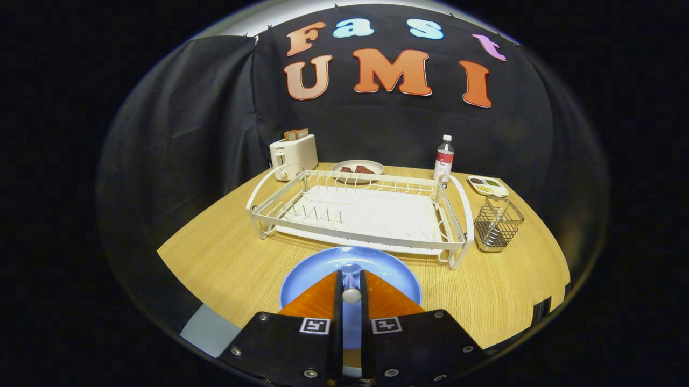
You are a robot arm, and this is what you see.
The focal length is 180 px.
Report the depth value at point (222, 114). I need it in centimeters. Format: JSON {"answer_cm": 58.3}
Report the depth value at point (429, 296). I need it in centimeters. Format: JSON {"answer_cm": 20.1}
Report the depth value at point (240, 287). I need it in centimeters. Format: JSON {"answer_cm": 21.8}
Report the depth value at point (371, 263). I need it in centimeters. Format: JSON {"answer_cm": 25.4}
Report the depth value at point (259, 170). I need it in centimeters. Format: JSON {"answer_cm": 86.5}
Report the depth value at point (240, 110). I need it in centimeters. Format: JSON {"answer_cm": 66.3}
